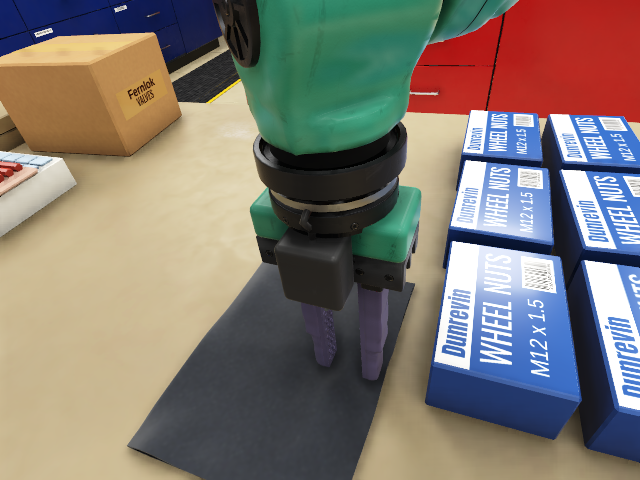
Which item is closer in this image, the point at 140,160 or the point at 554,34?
the point at 140,160

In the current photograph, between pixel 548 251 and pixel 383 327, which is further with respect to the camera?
pixel 548 251

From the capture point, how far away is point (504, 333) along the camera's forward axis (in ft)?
0.813

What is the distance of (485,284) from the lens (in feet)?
0.919

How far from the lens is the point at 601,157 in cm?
39.4

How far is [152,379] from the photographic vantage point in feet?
0.994

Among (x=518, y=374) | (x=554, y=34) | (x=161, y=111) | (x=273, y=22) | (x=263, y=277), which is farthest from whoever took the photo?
(x=554, y=34)

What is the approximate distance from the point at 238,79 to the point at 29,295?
3.055m

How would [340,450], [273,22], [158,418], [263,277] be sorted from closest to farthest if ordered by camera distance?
[273,22] → [340,450] → [158,418] → [263,277]

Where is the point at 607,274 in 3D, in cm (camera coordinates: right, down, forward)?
(20.3, 2.4, 27.7)

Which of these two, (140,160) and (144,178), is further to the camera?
(140,160)

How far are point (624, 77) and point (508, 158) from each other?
1745mm

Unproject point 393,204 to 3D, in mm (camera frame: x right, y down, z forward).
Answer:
(34, -17, 182)

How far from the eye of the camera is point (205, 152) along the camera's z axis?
597mm

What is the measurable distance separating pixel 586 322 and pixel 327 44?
0.255 meters

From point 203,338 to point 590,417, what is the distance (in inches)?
10.79

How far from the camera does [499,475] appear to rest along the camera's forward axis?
0.232 meters

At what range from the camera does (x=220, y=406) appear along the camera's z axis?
279 mm

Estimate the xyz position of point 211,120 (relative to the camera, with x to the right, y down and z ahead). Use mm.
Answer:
(-192, -211, 693)

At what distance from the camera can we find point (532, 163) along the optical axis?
0.407 meters

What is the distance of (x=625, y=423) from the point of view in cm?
21.2

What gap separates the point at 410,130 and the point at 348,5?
1.643 ft

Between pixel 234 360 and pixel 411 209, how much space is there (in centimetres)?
19.7
